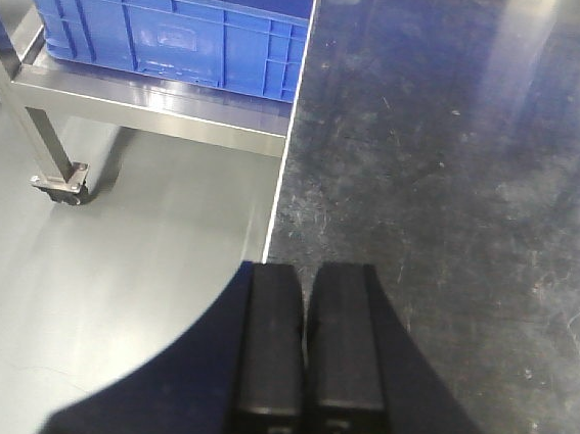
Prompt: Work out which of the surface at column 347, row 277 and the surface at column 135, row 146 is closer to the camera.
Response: The surface at column 347, row 277 is in front.

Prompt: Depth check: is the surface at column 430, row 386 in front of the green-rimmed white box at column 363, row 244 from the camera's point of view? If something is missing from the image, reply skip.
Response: skip

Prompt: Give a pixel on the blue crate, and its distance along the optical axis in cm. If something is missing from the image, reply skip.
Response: column 173, row 27, 70.7 cm

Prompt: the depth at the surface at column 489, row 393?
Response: That's 21.6 cm.

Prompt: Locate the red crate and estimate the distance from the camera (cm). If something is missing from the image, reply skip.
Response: skip

